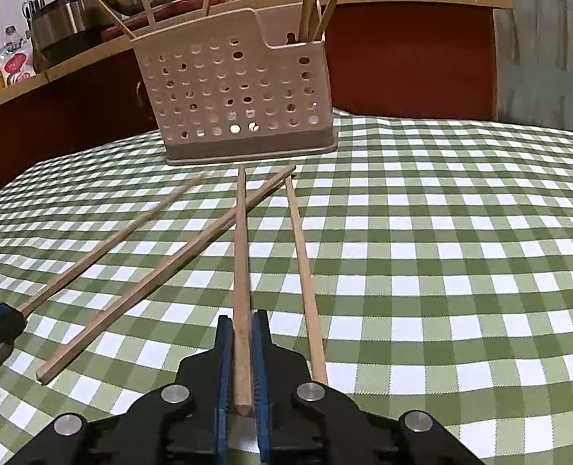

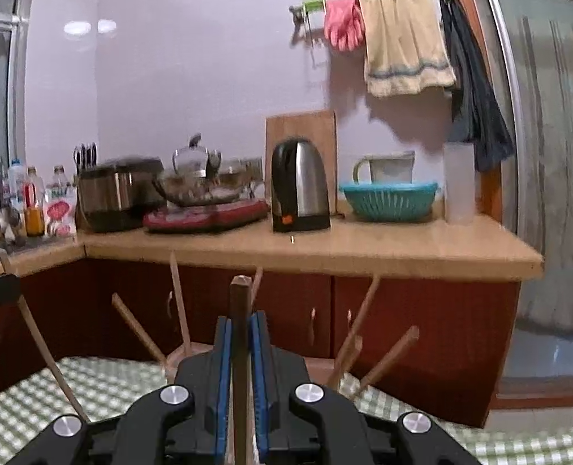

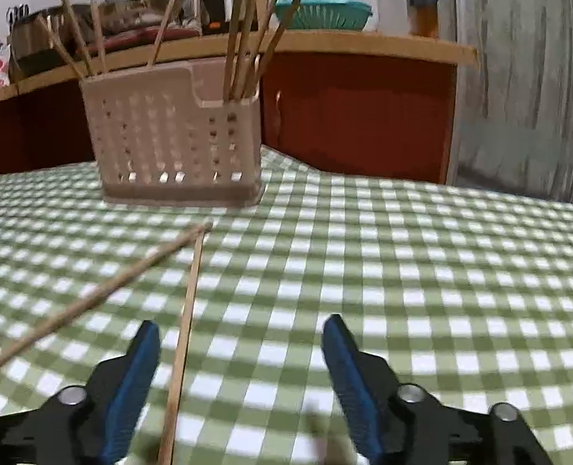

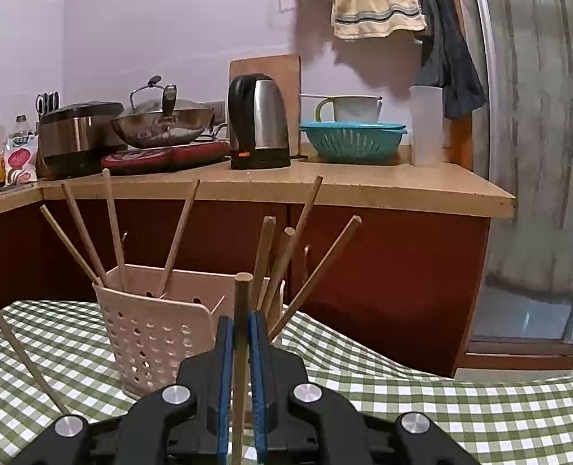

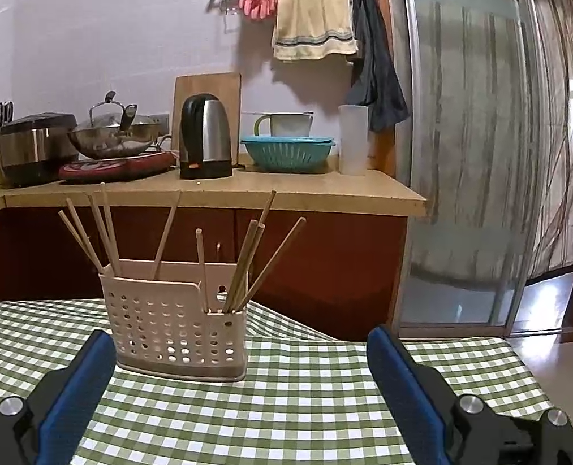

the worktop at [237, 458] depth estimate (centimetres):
29.9
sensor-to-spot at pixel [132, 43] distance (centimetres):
116.0
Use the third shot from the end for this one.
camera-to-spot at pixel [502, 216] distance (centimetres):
33.4
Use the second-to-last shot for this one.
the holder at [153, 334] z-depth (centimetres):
29.4
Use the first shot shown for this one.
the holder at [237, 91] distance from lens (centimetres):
29.5
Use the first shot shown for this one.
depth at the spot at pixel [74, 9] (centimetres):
74.3
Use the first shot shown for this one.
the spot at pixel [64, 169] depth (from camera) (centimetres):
44.4
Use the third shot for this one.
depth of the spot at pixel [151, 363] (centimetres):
10.0
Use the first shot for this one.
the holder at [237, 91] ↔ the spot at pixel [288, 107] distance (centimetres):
4.8
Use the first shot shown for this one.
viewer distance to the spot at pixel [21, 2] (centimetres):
97.4
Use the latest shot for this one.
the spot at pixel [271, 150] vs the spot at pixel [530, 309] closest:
spot at pixel [271, 150]
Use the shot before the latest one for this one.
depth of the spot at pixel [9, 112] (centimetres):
108.9
